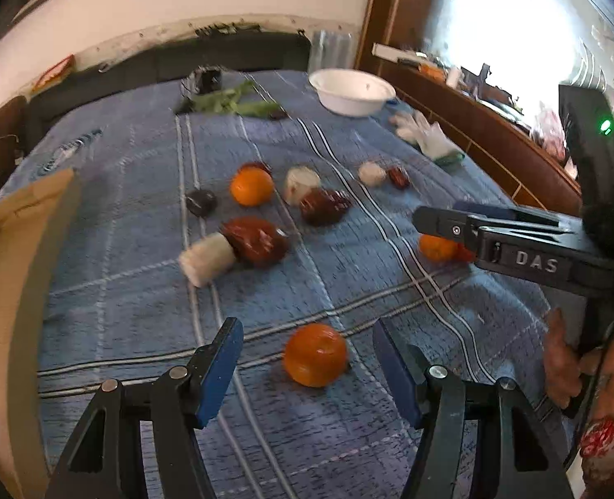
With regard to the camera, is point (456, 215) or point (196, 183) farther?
point (196, 183)

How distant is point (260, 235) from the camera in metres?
0.154

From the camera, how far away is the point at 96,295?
131 millimetres

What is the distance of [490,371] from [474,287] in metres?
0.072

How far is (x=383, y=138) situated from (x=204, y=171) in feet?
0.805

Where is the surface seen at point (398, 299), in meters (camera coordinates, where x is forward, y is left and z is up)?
(0.164, -0.063, -0.034)

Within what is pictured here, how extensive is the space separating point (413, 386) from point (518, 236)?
3.09 inches

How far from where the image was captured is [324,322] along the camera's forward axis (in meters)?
0.147

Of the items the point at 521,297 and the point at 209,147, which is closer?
the point at 521,297

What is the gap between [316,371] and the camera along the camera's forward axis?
10.8 centimetres

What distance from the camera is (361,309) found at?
0.156 metres

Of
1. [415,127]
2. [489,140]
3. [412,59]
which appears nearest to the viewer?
[415,127]

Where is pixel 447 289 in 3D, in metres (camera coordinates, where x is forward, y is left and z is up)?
(0.173, -0.110, -0.031)

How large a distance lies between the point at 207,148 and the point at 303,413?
0.870ft

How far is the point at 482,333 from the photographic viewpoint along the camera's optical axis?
0.487 ft

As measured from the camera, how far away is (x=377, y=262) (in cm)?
18.3

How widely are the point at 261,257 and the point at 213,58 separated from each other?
128.4 cm

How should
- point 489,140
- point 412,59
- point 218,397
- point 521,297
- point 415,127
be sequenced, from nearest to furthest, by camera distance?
point 218,397, point 521,297, point 415,127, point 489,140, point 412,59

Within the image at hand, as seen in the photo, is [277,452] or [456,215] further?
[456,215]

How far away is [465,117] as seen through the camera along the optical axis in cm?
55.5

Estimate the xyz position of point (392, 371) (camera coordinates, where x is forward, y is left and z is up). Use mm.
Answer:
(84, -32, -46)

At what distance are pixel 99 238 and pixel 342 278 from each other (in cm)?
20.4

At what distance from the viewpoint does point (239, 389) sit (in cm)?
11.4
